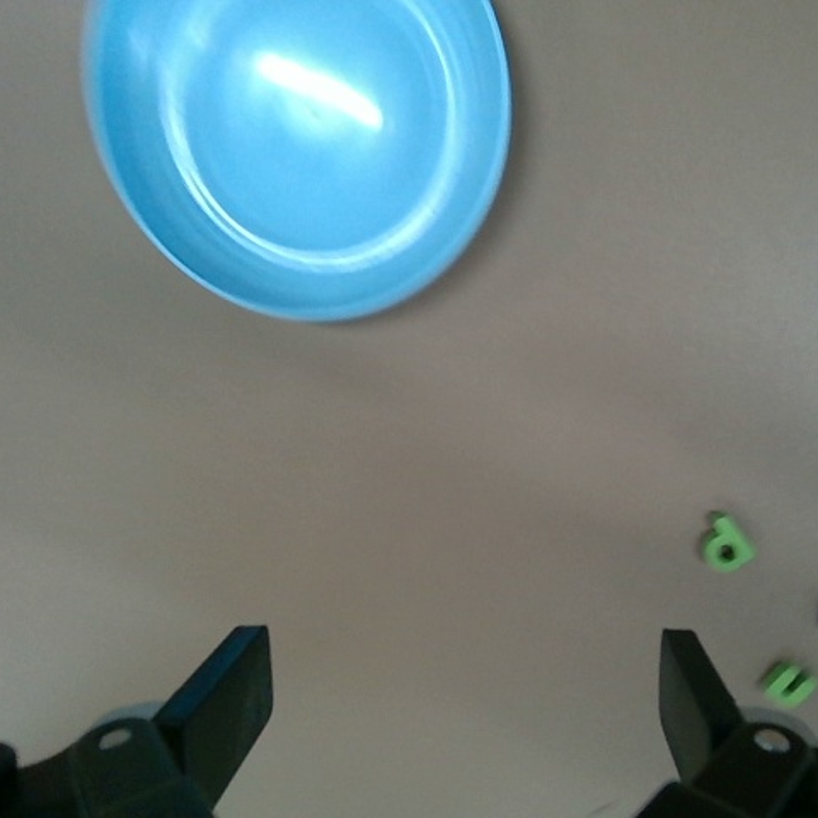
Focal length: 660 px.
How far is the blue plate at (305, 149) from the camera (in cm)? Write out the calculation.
Real span ≈ 19.2 cm
Opposite edges: (103, 160), (503, 160)
Span in the image = 503 - 103 = 400 px
Distance = focal length * real span / span in the image = 660 * 19.2 / 400 = 31.7 cm
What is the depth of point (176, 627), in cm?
41.4
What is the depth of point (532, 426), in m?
0.368
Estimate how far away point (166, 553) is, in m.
0.400
